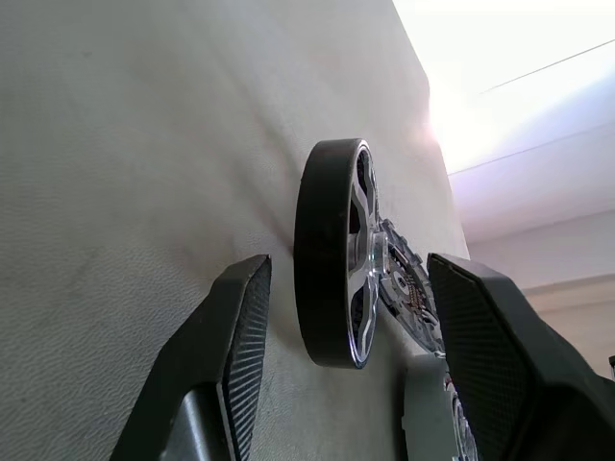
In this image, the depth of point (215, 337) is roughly 3.0 in.
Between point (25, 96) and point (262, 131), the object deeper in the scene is point (262, 131).
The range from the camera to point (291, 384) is 5.0 in.
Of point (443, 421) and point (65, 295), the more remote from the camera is point (443, 421).
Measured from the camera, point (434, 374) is 7.7 in away.
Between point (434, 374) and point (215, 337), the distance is 6.2 in.
